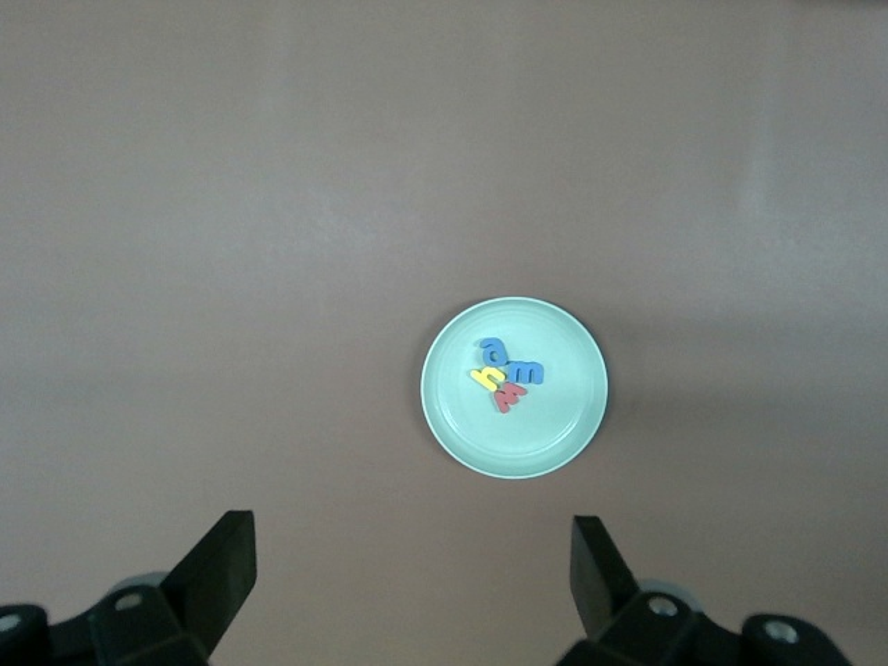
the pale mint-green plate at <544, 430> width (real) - 0.201 meters
